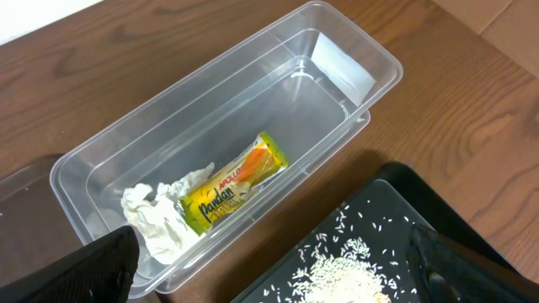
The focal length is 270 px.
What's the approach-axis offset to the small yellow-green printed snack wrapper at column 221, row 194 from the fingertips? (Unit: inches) 7.1
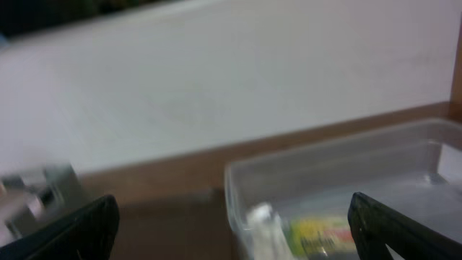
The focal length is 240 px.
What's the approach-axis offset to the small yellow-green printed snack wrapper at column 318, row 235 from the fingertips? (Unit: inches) 5.5
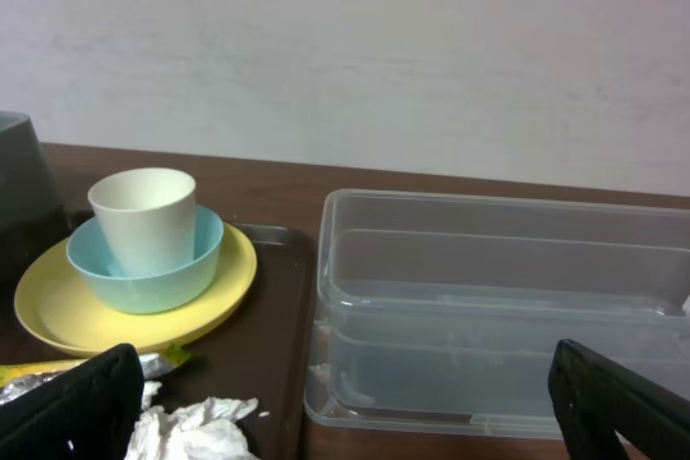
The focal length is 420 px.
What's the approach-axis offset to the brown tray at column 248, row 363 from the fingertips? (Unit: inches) 6.0
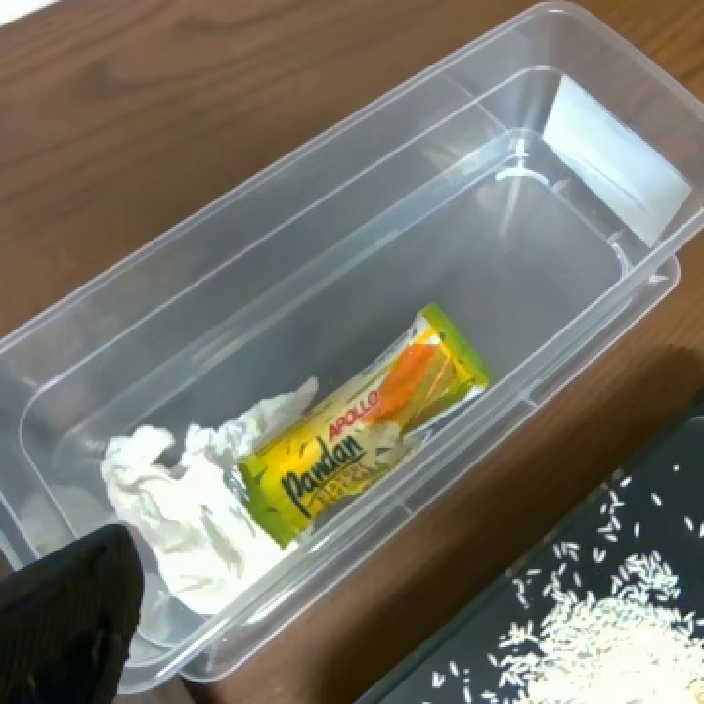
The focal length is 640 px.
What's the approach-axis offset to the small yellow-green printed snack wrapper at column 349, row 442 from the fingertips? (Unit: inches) 7.3
